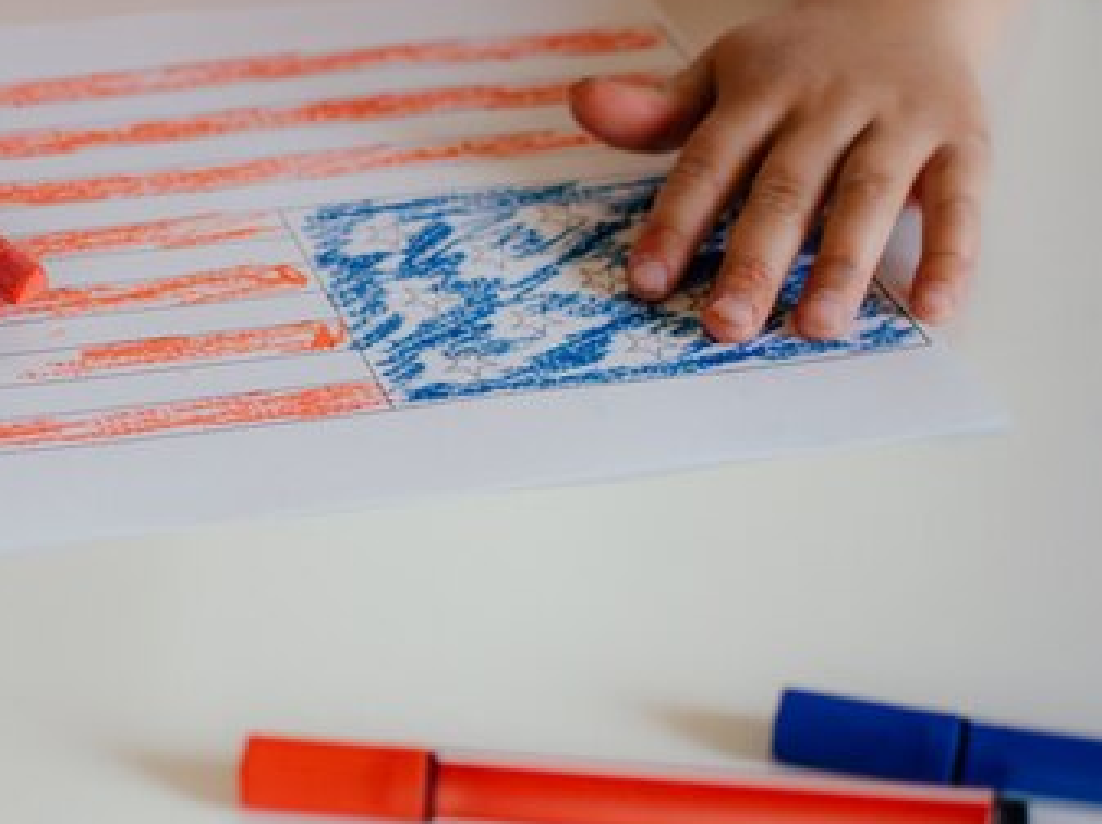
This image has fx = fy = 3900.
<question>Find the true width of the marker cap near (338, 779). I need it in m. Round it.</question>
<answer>Maybe 0.01 metres.</answer>
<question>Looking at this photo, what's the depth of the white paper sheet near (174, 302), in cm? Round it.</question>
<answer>74 centimetres from the camera.</answer>
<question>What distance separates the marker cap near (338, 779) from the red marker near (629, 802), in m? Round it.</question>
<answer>0.05 metres</answer>
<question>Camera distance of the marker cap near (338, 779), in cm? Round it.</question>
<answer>Approximately 61 centimetres.</answer>
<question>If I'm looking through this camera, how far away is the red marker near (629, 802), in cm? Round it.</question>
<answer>About 61 centimetres from the camera.</answer>
